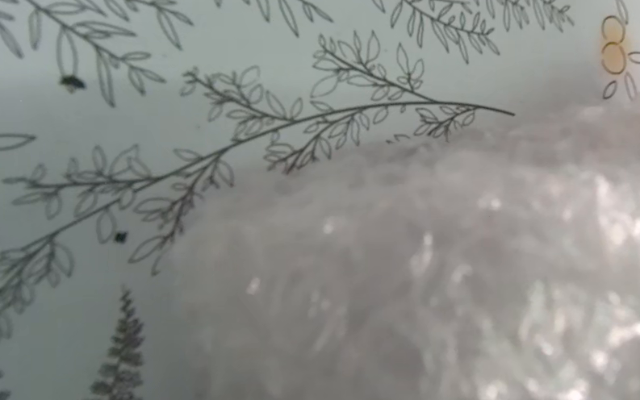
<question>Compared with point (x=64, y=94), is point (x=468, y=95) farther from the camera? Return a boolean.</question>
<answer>True</answer>
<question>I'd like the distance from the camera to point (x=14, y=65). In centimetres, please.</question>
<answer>10.1</answer>
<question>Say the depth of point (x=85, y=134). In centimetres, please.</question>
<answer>10.4</answer>
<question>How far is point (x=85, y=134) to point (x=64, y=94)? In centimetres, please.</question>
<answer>0.7</answer>
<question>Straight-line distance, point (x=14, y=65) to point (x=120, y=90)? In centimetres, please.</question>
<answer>1.6</answer>
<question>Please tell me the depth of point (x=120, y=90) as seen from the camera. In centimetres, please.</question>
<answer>10.5</answer>
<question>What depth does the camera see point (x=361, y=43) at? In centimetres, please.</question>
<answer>11.8</answer>
